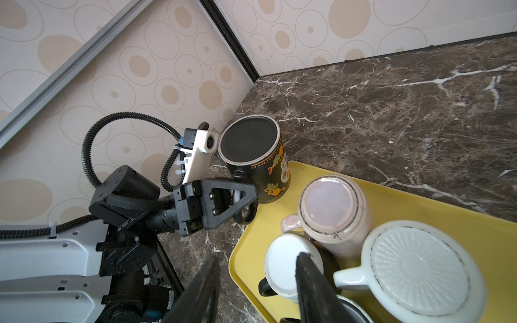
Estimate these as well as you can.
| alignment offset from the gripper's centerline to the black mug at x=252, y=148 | 1cm to the left; 2cm down |
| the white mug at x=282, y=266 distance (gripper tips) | 16cm |
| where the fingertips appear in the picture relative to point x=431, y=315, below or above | above |
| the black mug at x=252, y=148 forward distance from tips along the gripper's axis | 19cm |
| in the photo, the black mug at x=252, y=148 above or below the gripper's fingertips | above |
